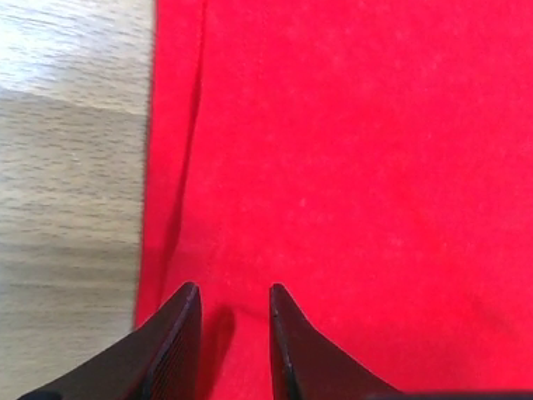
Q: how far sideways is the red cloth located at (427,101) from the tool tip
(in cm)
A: Right by 6.8 cm.
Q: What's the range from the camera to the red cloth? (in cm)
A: Around 19.7 cm.
